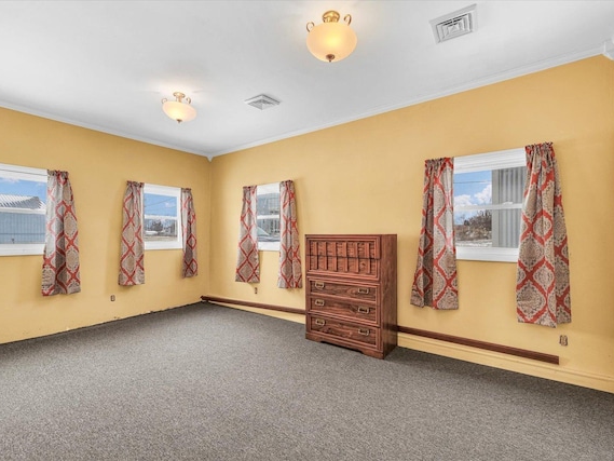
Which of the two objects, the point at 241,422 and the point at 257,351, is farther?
the point at 257,351

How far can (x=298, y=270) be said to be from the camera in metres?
4.41

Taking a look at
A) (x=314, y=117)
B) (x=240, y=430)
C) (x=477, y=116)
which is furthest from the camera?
(x=314, y=117)

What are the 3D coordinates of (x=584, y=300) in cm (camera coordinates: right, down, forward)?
(231, 59, 266)

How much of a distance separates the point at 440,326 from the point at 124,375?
122 inches

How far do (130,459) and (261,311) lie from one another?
3194mm

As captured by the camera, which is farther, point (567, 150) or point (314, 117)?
point (314, 117)

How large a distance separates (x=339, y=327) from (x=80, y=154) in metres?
4.02

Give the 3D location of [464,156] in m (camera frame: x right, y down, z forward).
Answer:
(1.59, -0.76, 3.19)

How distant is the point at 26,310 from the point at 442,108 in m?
5.28

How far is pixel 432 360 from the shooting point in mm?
3160

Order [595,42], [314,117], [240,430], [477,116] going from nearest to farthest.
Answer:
1. [240,430]
2. [595,42]
3. [477,116]
4. [314,117]

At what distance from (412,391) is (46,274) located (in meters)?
4.22

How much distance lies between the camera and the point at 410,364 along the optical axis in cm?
304

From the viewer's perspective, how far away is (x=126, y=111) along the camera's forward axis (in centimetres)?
370

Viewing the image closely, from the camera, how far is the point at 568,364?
8.88 ft

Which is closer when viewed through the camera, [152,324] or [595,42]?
[595,42]

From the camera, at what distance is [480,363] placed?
121 inches

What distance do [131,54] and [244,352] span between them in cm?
297

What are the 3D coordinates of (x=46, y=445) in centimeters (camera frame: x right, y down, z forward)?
(-155, 128, 179)

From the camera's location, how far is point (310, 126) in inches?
170

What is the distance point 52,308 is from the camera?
12.4 feet

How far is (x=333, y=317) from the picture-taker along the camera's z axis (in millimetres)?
3519
